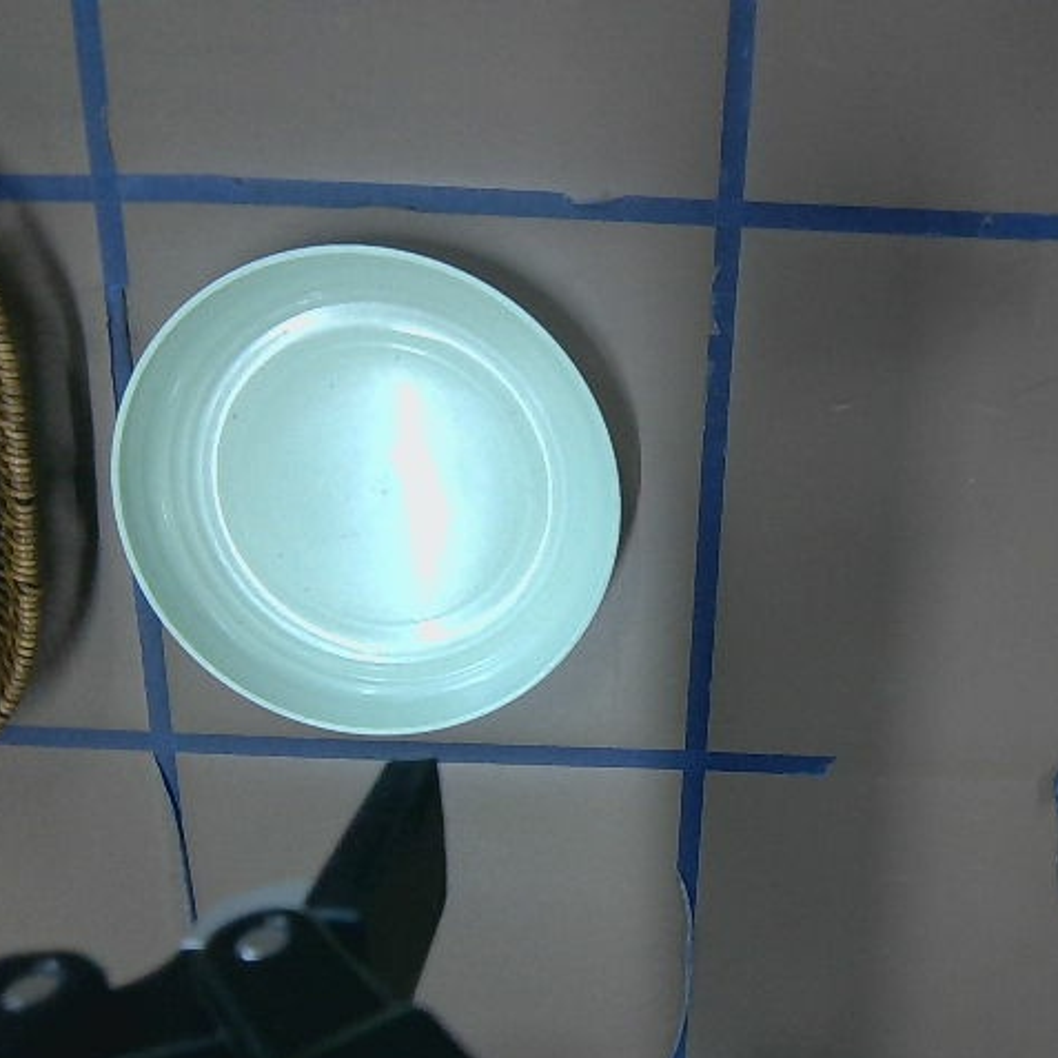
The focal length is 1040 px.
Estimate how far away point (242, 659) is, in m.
0.433
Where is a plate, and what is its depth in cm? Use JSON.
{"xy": [364, 477], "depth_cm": 42.4}
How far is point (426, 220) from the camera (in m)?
0.400
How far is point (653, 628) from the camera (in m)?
0.451
